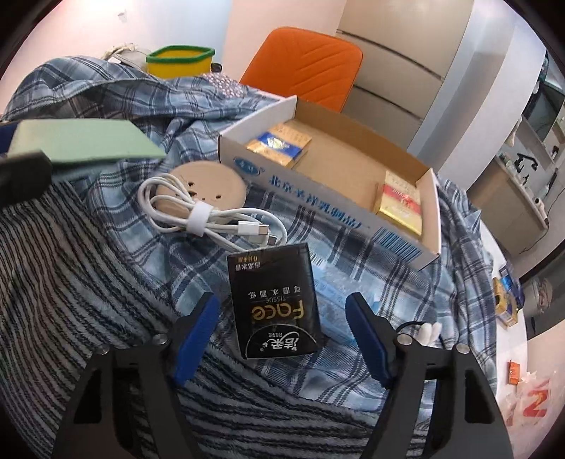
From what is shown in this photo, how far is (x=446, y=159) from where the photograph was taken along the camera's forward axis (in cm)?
87.2

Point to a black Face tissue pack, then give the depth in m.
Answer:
(277, 300), 0.115 m

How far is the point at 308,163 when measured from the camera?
25.5cm

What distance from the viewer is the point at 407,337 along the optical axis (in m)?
0.07

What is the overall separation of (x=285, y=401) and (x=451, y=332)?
17.4 centimetres

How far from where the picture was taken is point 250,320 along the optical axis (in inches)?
4.46

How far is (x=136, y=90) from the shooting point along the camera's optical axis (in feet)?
0.59

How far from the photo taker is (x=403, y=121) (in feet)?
2.62

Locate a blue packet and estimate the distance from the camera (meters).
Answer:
(335, 296), 0.137 meters

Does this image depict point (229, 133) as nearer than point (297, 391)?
No

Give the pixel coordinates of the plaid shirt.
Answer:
(183, 268)

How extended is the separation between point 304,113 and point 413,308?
31.0 cm

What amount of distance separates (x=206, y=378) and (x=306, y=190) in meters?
0.17

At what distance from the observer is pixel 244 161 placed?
0.20 metres

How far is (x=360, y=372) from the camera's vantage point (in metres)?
0.12

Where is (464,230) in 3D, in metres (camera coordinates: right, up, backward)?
(0.241, 0.010, -0.212)

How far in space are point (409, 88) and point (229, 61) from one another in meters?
1.40

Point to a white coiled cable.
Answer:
[201, 218]

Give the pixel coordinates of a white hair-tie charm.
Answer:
(428,332)

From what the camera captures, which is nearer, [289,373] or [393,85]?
[289,373]

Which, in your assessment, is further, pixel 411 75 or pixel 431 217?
pixel 411 75

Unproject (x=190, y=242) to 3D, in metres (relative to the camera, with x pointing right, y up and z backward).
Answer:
(-0.073, -0.004, -0.162)
